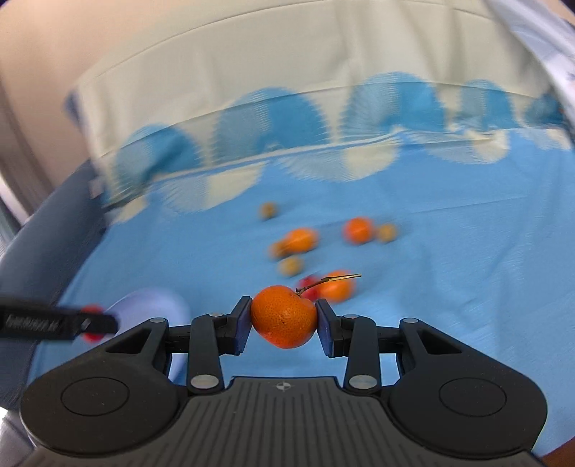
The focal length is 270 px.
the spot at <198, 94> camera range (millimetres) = 521
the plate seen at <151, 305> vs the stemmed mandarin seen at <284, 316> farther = plate
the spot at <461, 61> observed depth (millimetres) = 441
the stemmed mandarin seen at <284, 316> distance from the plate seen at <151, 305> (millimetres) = 322
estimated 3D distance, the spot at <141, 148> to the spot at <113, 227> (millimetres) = 210
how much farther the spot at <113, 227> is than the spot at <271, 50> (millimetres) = 107
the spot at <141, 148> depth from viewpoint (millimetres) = 572
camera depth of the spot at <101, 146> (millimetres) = 558
